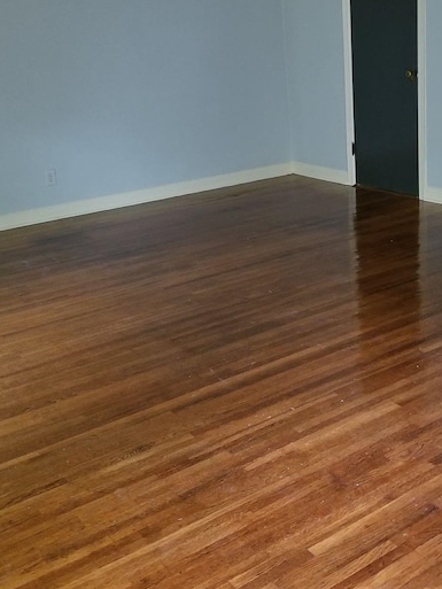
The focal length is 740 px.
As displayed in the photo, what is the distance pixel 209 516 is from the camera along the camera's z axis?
2342 mm

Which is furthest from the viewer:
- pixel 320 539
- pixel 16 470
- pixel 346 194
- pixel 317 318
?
pixel 346 194

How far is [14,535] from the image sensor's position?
2354 mm

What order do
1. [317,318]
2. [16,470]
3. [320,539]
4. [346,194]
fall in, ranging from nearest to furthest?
[320,539] < [16,470] < [317,318] < [346,194]

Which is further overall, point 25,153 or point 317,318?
point 25,153

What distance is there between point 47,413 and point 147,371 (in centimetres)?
47

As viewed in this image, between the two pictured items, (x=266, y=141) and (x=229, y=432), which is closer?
(x=229, y=432)

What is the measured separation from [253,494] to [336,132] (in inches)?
182

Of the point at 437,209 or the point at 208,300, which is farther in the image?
the point at 437,209

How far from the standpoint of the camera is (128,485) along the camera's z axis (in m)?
2.54

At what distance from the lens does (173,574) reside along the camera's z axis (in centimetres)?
212

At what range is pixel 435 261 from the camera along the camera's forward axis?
171 inches

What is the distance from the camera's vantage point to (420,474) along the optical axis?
242cm

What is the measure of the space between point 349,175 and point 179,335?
11.0 ft

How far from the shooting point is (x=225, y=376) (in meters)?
3.20

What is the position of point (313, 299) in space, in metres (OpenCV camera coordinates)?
(0.49, 0.02, 3.92)

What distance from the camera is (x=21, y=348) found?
3.68m

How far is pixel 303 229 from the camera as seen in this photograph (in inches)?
206

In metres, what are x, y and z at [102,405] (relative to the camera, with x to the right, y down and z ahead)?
(-0.47, 0.44, 3.06)

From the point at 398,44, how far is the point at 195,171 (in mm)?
2077

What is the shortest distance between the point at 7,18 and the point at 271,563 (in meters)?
4.63

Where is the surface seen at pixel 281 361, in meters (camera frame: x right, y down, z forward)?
(0.27, 0.29, 3.27)

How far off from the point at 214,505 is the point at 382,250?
8.62 ft
